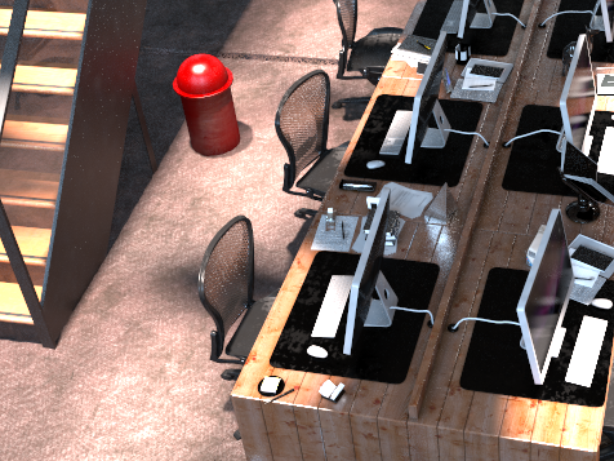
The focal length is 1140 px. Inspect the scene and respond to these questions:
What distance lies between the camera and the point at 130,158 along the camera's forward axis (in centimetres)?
831

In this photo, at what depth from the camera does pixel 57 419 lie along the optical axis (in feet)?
21.5

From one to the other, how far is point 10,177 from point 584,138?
3197mm

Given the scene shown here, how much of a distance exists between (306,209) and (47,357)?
1844 millimetres

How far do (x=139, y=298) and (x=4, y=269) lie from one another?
0.81m

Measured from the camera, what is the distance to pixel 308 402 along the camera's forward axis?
17.8ft

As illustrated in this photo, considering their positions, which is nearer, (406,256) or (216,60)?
(406,256)

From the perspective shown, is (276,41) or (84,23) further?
(276,41)

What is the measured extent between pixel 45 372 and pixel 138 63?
325cm

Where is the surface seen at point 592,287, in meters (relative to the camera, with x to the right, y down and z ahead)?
(1.46, 0.29, 5.74)

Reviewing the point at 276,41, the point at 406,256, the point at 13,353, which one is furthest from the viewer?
the point at 276,41

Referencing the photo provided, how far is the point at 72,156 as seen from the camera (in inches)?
275

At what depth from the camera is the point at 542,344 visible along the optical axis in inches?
204

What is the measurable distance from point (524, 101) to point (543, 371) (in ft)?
7.72

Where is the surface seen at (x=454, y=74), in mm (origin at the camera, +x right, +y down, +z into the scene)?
(957, -1014, 7353)

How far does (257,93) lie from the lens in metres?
8.77

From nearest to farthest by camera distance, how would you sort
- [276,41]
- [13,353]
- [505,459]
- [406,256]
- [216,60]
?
[505,459] < [406,256] < [13,353] < [216,60] < [276,41]

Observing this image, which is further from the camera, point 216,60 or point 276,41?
point 276,41

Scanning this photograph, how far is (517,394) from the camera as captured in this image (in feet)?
17.3

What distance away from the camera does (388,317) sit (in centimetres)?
567

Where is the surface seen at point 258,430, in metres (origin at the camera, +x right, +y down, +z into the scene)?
(-0.23, 0.97, 5.65)

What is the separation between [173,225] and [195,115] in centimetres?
83

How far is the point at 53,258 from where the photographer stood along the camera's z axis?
6.89 metres
